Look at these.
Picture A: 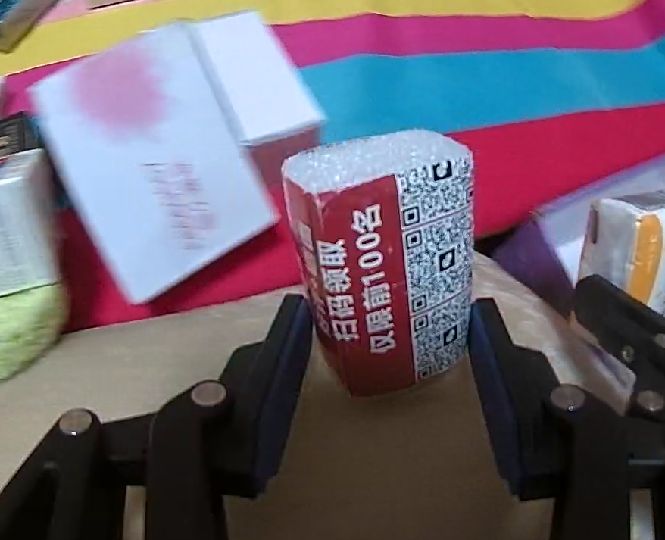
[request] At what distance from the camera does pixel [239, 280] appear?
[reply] About 19.4 centimetres
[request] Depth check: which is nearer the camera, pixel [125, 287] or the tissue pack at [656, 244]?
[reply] The tissue pack at [656, 244]
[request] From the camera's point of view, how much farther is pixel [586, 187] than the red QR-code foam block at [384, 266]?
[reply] About 13.9 centimetres
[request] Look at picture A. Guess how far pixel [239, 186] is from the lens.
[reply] About 16.9 centimetres
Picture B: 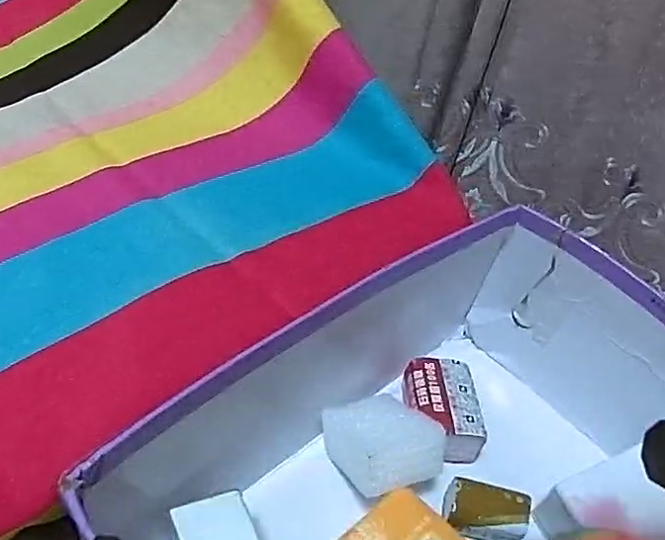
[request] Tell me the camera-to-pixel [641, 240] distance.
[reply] About 90.1 centimetres
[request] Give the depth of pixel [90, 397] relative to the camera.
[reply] About 21.6 centimetres
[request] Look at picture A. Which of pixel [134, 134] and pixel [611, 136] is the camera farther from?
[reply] Pixel [611, 136]
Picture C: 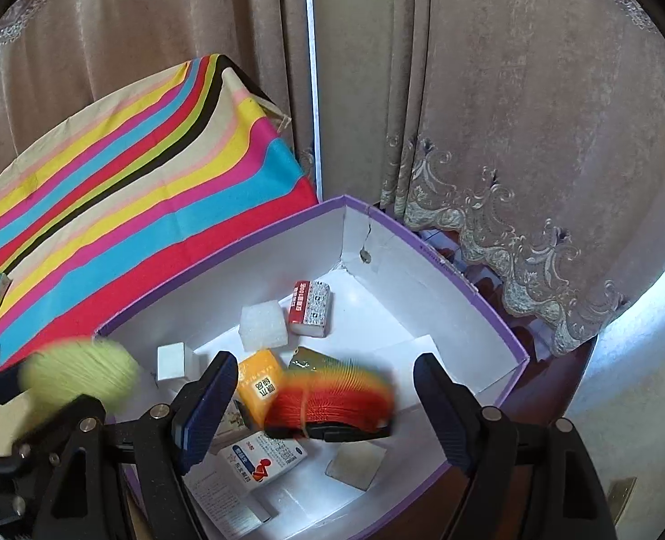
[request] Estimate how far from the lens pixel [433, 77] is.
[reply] About 63.2 centimetres
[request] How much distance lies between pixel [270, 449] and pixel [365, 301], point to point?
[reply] About 20.4 centimetres
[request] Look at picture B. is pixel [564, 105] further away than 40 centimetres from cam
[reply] Yes
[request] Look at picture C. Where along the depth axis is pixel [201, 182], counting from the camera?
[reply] About 33.8 centimetres
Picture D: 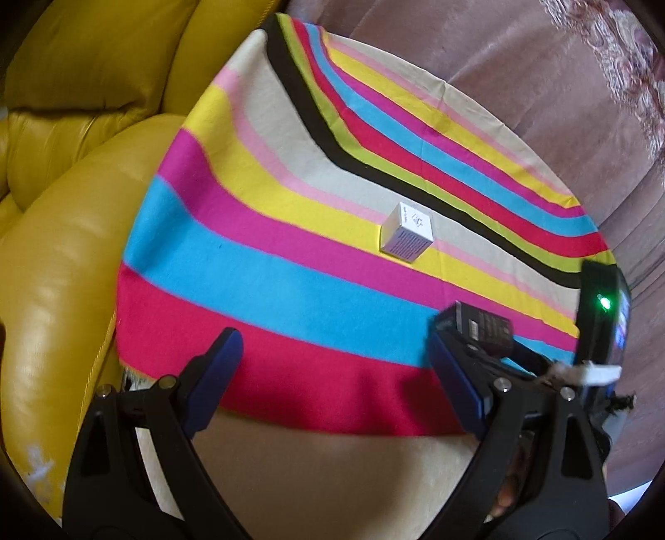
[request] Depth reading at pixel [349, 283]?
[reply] About 22.3 centimetres
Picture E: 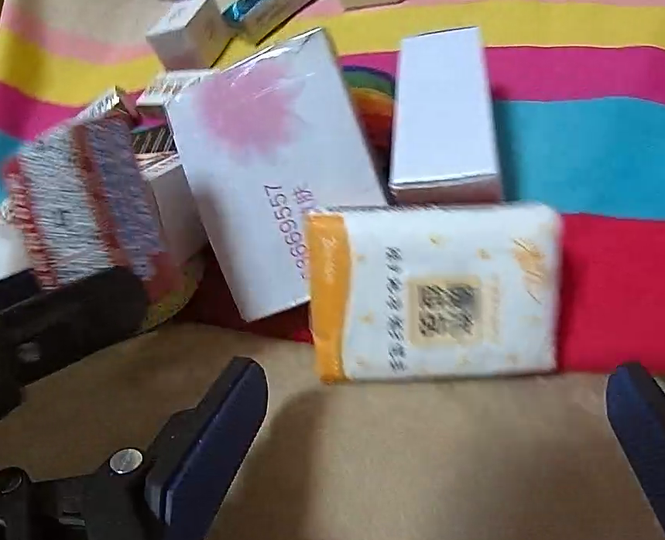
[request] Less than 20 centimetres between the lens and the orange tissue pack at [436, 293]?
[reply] Yes
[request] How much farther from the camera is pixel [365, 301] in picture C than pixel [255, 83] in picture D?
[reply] 14.1 centimetres
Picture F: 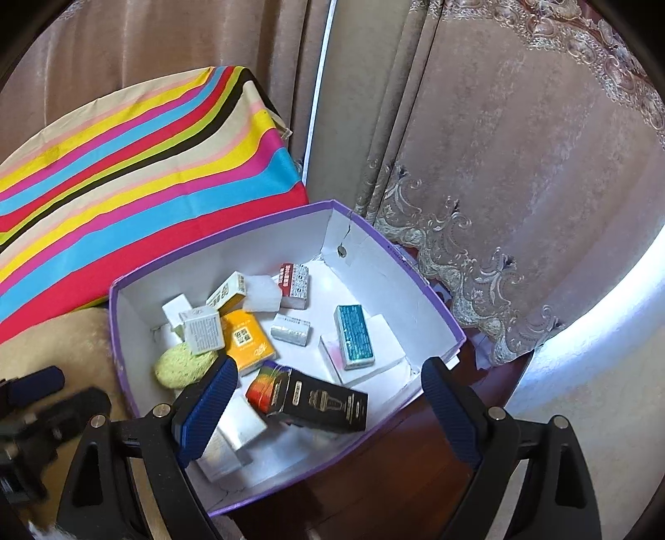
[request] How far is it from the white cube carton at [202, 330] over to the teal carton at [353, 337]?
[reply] About 16.1 centimetres
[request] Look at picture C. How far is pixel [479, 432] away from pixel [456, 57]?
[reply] About 86.0 centimetres
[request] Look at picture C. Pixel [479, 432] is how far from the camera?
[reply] About 6.3 centimetres
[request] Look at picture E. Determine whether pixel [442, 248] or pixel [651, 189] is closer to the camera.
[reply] Pixel [442, 248]
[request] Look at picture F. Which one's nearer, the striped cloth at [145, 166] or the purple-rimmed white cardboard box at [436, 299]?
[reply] The purple-rimmed white cardboard box
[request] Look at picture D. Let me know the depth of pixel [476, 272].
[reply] About 30.5 centimetres
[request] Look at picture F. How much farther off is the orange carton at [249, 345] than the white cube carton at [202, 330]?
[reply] About 4.2 centimetres
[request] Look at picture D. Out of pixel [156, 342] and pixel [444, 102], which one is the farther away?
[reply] Pixel [444, 102]
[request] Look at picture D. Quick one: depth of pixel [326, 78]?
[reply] About 32.9 centimetres
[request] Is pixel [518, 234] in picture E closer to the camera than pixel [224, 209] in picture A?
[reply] Yes
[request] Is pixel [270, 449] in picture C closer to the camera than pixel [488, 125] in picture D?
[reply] Yes
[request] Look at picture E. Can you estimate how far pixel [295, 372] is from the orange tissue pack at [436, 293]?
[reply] About 6.3 centimetres
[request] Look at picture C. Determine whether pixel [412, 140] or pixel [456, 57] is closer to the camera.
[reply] Pixel [456, 57]
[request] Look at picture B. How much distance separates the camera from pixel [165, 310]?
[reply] About 25.6 centimetres
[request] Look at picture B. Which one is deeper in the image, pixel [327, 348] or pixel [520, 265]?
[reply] Pixel [520, 265]
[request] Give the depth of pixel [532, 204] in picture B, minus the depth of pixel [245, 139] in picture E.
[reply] 88.0 centimetres
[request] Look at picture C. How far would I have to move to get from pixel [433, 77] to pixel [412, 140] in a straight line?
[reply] About 24.9 centimetres
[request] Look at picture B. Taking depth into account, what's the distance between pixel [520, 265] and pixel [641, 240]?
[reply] About 65.0 centimetres
